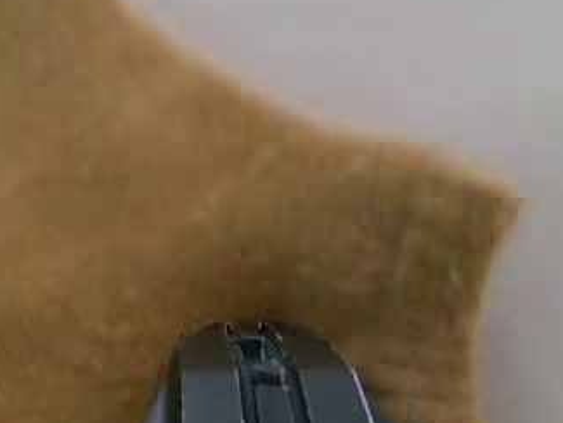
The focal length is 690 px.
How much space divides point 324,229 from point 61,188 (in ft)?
0.140

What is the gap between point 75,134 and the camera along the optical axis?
0.366 ft

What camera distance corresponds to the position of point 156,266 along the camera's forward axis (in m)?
0.097

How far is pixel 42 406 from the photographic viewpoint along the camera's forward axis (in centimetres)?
8.5

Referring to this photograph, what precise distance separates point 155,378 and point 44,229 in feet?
0.099

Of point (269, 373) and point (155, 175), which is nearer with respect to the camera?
point (269, 373)

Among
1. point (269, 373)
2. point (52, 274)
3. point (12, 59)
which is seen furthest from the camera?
point (12, 59)

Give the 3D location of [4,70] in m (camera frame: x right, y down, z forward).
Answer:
(-0.050, -0.026, 0.120)

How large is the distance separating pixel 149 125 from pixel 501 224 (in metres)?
0.055

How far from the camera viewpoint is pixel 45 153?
0.110 metres

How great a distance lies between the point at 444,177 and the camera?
9.4 cm

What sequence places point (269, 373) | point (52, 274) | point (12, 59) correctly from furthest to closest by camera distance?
point (12, 59)
point (52, 274)
point (269, 373)

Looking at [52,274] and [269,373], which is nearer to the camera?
[269,373]

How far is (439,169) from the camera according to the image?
0.094m

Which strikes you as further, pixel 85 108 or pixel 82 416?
pixel 85 108

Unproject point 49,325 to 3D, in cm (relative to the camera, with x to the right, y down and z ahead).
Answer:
(-3.2, 1.6, 9.1)

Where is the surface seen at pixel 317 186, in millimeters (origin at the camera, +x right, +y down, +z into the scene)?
(5, -3, 98)

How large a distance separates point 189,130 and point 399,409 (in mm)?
53

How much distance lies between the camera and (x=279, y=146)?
0.104m

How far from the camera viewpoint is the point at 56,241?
0.100 m

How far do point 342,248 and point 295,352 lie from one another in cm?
1.8

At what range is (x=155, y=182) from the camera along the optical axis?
10.5 centimetres
